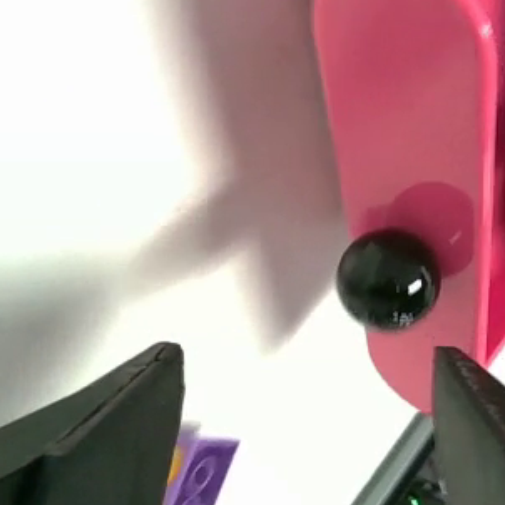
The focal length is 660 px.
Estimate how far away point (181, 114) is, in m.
0.217
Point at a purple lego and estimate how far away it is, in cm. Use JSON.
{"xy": [201, 459], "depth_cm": 25.1}
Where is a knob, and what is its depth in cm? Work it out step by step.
Pixel: (387, 271)
Edge pixels: (336, 280), (438, 280)
Span in pixels = 438 - 336 = 102 px
Actual span ≈ 3.0 cm
Depth = focal length * actual span / span in pixels = 660 * 3.0 / 102 = 19.4 cm
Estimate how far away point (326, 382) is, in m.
0.376
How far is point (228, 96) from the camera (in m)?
0.233
